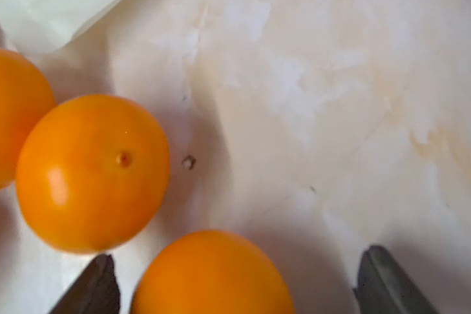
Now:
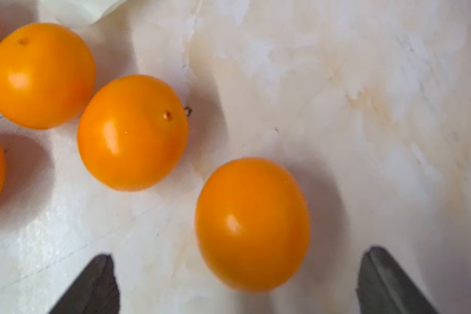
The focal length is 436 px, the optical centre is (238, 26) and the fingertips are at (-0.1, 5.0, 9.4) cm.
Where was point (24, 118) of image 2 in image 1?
out of view
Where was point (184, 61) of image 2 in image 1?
[185, 92]
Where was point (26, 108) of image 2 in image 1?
out of view
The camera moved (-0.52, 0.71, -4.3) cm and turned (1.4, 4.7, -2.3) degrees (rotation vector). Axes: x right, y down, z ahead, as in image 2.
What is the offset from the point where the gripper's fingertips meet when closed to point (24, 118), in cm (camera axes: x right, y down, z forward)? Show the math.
Same point in image 1: out of view, so can't triangulate
Depth by eye ≈ 13.8 cm
Right of the camera ≈ -6.8 cm
Down from the camera ≈ 2.7 cm
Offset = (right, down, depth) − fingertips = (-6.8, 2.7, 13.8) − (-0.1, 5.0, 9.4) = (-6.7, -2.3, 4.4) cm
Would closing now pinch that exact spot? no
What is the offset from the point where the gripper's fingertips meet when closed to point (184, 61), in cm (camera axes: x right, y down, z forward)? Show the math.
Same point in image 1: (185, 92)
Lens distortion: small
Corrected for the turn = (185, 92) rotated by (-1.4, -4.7, 2.3) degrees = (145, 101)
Parallax in y = 101 − 61 = 40 px
Pixels from centre = 101 − 26 = 75 px
Depth = (focal length × move down − pixels from centre × move ahead) / parallax = (436 × 0.71 − 75 × (-4.3)) / 40 = (309.56 − (-322.5)) / 40 = 632.06 / 40 = 15.8 cm
Right of the camera = (x − centre x) × depth / focal length = (184 − 238) × 15.8 / 436 = -2.0 cm
Down from the camera = (y − centre y) × depth / focal length = (61 − 26) × 15.8 / 436 = 1.3 cm
Offset = (right, down, depth) − fingertips = (-2.0, 1.3, 15.8) − (-0.1, 5.0, 9.4) = (-1.9, -3.7, 6.4) cm
Would closing now pinch that exact spot? no
